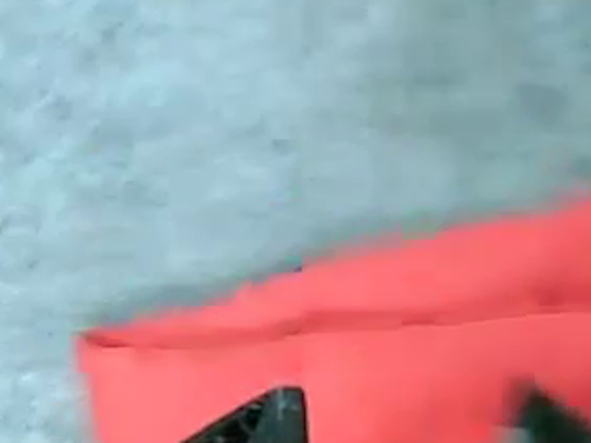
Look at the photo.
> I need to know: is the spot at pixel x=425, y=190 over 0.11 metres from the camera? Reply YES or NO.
YES
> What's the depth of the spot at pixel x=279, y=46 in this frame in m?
roughly 0.222 metres
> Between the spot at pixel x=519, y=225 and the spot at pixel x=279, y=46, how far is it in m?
roughly 0.069 metres
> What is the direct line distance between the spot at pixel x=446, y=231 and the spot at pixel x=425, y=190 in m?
roughly 0.011 metres
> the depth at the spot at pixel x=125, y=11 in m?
roughly 0.224 metres
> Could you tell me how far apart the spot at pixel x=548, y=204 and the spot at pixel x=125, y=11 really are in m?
roughly 0.108 metres
